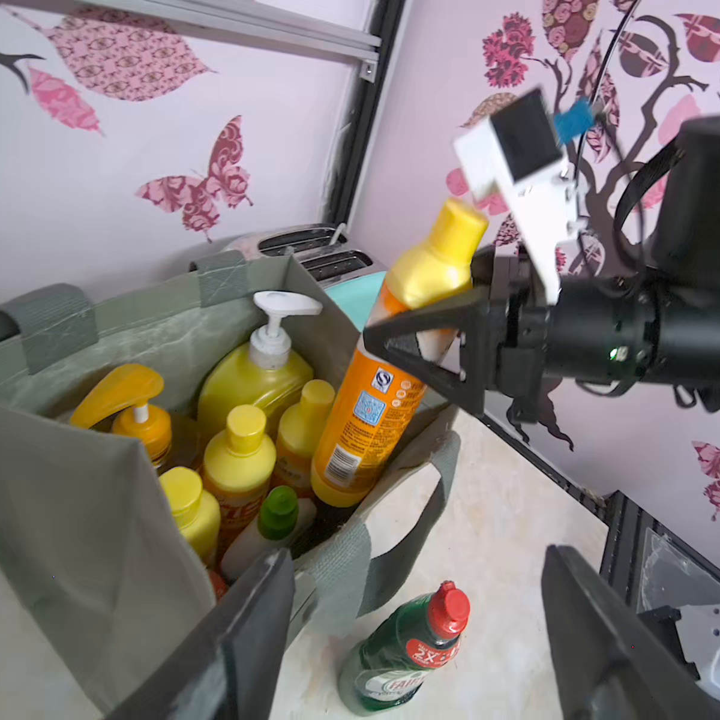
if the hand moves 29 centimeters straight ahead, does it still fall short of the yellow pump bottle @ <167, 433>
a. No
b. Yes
a

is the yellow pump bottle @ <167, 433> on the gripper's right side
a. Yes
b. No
b

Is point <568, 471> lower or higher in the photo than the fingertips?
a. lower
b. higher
b

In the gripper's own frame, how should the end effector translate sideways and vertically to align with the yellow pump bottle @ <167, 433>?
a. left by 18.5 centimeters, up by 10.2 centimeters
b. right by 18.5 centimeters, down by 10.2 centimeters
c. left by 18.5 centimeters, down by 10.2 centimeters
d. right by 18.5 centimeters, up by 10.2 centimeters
c

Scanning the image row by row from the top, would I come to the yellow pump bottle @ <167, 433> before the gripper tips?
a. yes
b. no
a

